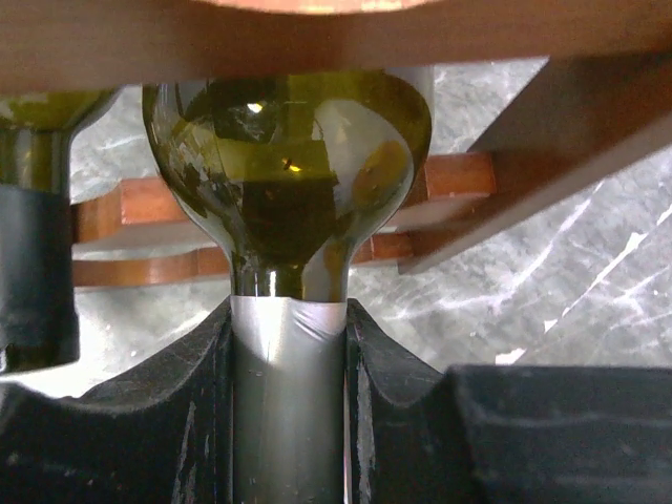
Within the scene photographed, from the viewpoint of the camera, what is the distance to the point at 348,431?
0.113 m

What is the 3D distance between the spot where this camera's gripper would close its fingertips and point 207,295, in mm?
151

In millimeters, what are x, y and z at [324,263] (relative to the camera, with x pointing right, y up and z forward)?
(-3, -3, 108)

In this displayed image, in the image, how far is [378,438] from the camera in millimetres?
71

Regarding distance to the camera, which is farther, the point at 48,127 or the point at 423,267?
the point at 423,267

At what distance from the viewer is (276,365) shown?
0.105 m

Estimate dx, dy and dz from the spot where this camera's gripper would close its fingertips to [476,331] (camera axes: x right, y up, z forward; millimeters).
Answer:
(101, -32, 143)

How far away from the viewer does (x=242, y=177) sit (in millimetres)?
96

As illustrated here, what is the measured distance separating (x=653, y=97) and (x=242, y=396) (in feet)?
0.343

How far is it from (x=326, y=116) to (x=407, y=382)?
54 mm

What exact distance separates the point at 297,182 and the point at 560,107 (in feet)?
0.222

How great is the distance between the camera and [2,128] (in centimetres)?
12.9

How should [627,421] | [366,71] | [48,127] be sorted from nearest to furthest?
[627,421]
[366,71]
[48,127]

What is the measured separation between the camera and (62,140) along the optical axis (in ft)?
0.460

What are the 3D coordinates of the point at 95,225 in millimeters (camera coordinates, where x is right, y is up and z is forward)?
(-82, 9, 150)

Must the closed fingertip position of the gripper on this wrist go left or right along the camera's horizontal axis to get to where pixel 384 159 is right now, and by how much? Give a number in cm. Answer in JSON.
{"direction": "right", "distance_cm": 2.3}

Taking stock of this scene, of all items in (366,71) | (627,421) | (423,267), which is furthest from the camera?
(423,267)

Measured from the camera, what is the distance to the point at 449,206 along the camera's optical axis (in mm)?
159

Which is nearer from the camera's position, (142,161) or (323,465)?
(323,465)

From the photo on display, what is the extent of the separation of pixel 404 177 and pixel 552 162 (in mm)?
41

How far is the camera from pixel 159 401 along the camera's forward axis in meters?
0.063

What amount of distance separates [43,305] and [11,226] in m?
0.025

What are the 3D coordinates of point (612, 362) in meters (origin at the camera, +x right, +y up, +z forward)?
(0.175, -0.070, 0.295)

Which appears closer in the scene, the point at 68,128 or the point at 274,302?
the point at 274,302

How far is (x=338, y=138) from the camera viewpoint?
3.70 inches

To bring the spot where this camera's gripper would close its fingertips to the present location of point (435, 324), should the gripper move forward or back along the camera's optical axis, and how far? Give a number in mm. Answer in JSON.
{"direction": "forward", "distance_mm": 142}

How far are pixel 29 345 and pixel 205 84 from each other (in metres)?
0.096
